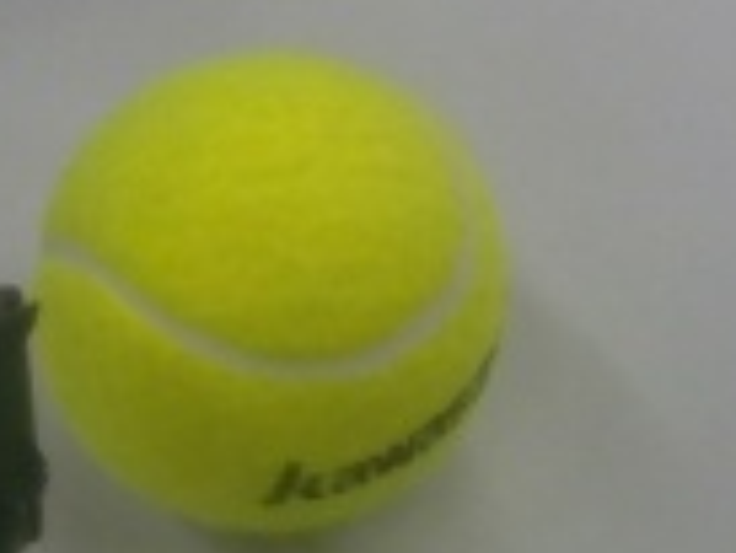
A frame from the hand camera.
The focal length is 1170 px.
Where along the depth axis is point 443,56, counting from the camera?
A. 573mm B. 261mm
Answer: B. 261mm
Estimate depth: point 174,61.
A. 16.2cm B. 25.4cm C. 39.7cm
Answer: B. 25.4cm
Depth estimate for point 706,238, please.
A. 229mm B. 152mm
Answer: A. 229mm
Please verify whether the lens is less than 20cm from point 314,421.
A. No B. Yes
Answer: B. Yes
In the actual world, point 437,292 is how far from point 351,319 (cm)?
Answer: 1.3cm.
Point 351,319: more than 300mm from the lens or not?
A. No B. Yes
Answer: A. No
